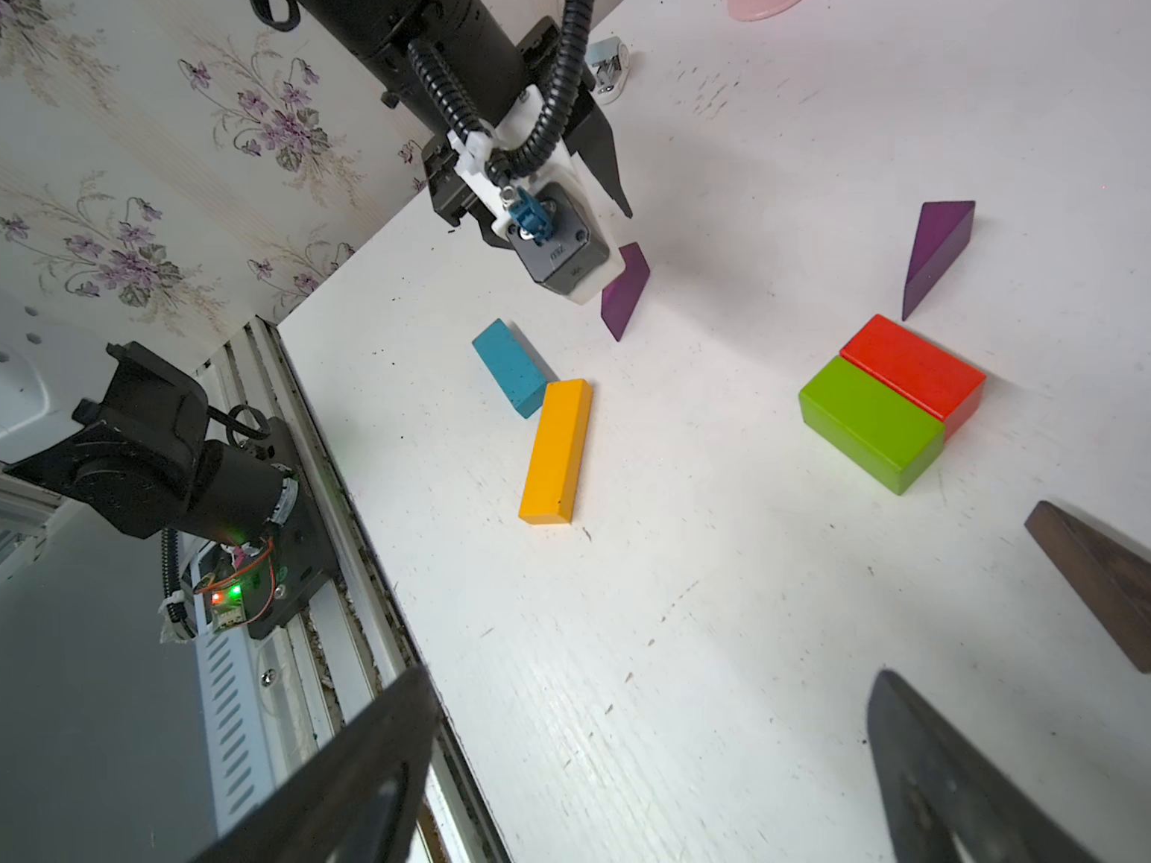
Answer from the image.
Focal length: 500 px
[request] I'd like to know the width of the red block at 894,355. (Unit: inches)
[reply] 1.1
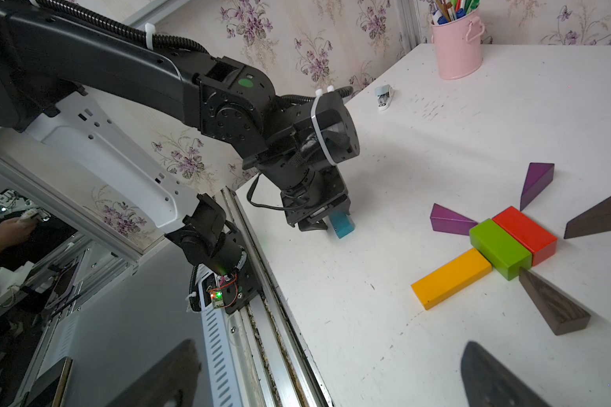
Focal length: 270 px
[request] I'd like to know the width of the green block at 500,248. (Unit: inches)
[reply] 1.4
